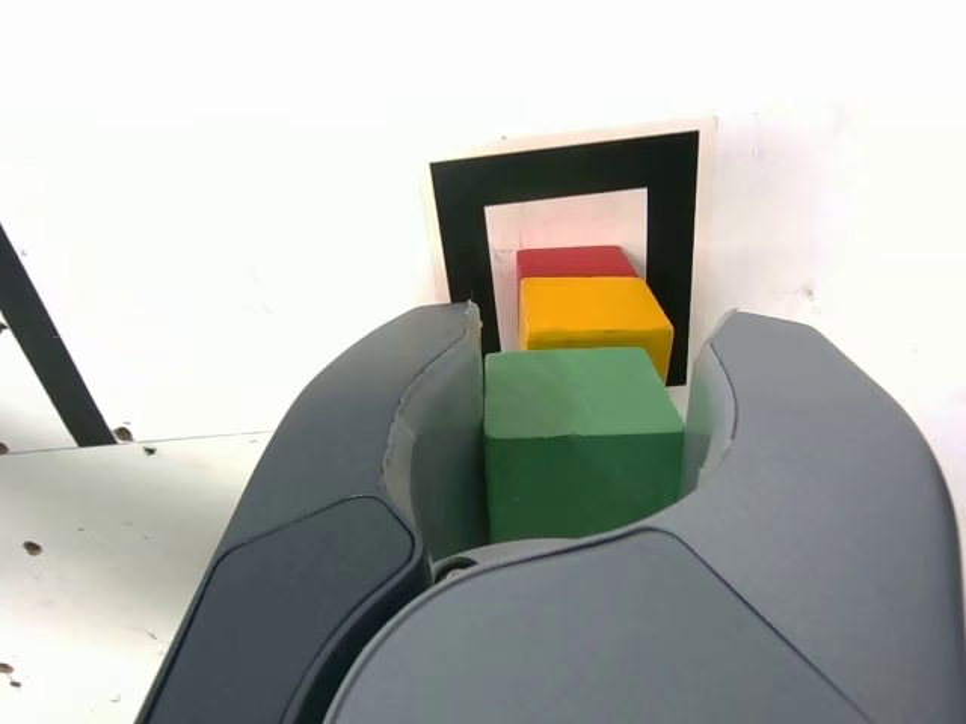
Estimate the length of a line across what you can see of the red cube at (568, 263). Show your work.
Actual size: about 4.1 cm
Edge pixels: (516, 266), (629, 260)
Size in the image = sqrt((629 - 516)^2 + (266 - 260)^2) = 113 px
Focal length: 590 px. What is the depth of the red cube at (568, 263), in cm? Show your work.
Depth = focal length * actual size / size in the image = 590 * 4.1 / 113 = 21.4 cm
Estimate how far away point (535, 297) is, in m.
0.182
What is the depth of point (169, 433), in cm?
27.6
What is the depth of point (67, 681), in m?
0.369
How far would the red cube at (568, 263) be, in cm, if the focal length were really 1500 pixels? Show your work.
Depth = focal length * actual size / size in the image = 1500 * 4.1 / 113 = 54.4 cm
